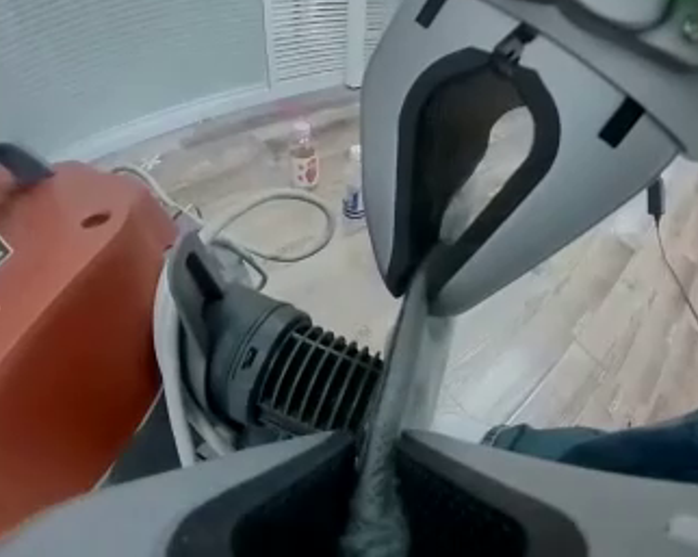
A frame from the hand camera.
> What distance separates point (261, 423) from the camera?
Roughly 5 inches
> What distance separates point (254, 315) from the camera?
Roughly 5 inches
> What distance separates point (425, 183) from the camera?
Roughly 5 inches
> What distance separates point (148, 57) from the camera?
Roughly 33 inches
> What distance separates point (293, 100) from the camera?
Roughly 47 inches
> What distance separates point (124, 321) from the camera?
Roughly 4 inches
